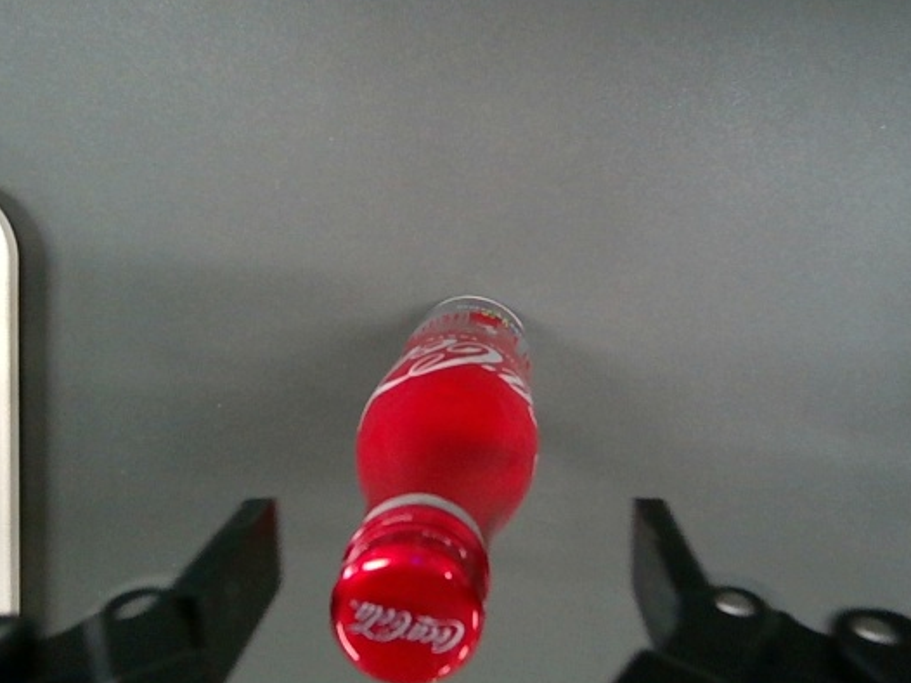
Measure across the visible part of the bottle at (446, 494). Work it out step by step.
Actual size: about 4.1 cm
Endpoints: (358, 465), (511, 516)
Size in pixels = sqrt((511 - 358)^2 + (516 - 465)^2) = 161 px
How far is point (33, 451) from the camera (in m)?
0.294
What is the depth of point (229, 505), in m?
0.298
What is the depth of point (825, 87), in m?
0.274
